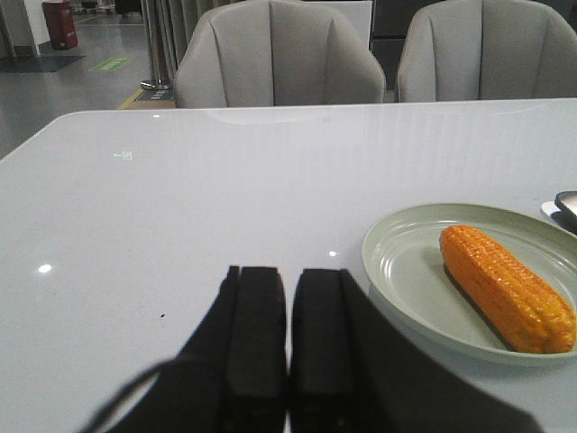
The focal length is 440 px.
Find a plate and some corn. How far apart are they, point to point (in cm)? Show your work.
Plate: at (403, 263), depth ≈ 39.2 cm
Corn: at (534, 319), depth ≈ 28.7 cm
Gap in the image plane ≈ 6.0 cm
Depth gap = 39.2 − 28.7 = 10.5 cm
Distance = √(gap in the image plane² + depth gap²) = √(6.0² + 10.5²) = 12.1 cm
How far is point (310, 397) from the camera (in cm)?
7.5
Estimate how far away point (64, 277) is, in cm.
40.2
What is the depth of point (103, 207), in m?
0.517
